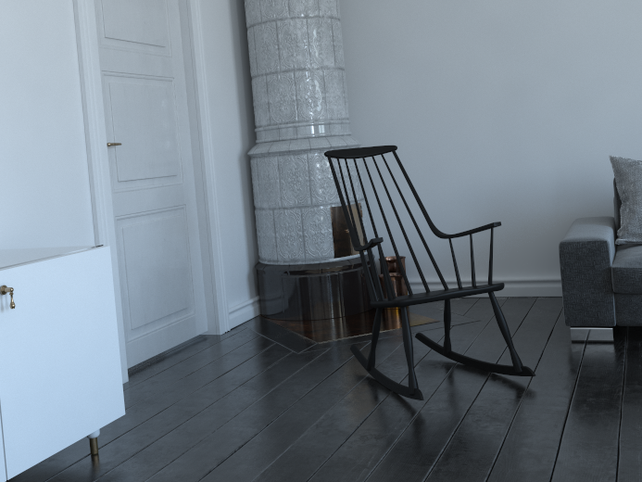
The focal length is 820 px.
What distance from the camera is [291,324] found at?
486 cm

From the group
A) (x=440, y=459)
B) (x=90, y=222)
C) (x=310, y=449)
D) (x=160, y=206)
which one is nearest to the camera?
(x=440, y=459)

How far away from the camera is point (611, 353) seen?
3.73m

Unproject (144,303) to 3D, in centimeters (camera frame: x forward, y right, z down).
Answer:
(417, -90, 32)

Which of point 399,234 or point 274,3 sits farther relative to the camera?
point 399,234

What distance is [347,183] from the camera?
196 inches

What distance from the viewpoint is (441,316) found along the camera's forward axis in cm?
477

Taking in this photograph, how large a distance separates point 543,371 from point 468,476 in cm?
114

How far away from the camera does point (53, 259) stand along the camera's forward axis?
2.62m

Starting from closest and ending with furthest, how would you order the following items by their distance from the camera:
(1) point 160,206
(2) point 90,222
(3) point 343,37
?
(2) point 90,222
(1) point 160,206
(3) point 343,37

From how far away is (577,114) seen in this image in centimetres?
490

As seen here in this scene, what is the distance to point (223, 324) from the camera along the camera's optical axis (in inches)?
188

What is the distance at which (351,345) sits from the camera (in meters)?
4.25

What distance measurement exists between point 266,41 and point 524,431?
293cm

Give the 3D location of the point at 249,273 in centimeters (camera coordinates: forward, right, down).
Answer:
(518, -45, 21)

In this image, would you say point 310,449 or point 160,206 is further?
point 160,206

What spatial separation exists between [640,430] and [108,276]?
1863mm

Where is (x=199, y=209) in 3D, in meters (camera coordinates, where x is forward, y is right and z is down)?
(4.69, -0.70, -0.18)

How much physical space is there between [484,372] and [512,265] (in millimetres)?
1694

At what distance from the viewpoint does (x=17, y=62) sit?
10.7ft

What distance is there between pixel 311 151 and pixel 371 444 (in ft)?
7.78

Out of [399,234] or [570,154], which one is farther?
[399,234]

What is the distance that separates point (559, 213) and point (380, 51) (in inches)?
59.7
